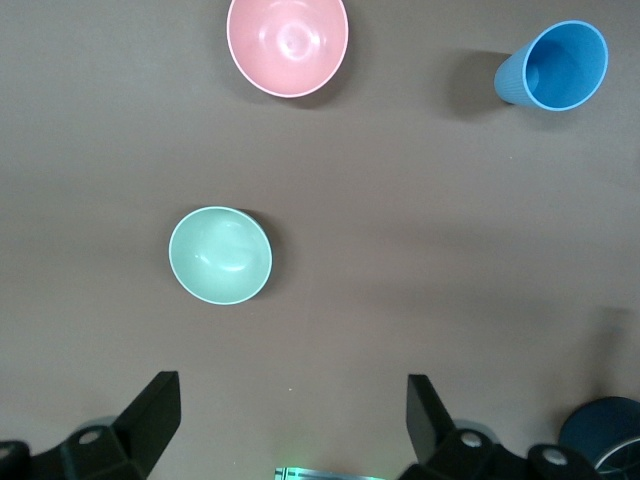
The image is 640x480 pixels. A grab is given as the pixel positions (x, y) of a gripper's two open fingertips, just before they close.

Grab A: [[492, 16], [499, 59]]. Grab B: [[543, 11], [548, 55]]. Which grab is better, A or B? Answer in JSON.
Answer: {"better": "B", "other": "misses"}

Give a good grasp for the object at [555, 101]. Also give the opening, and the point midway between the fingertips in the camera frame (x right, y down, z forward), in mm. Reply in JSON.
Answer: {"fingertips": [[519, 35], [534, 118]], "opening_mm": 88, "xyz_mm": [221, -177, 414]}

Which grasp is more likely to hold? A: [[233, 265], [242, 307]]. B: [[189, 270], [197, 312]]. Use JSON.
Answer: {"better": "A", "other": "finger_hits_object"}

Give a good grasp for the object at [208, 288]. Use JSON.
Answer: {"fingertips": [[217, 254], [219, 308]]}

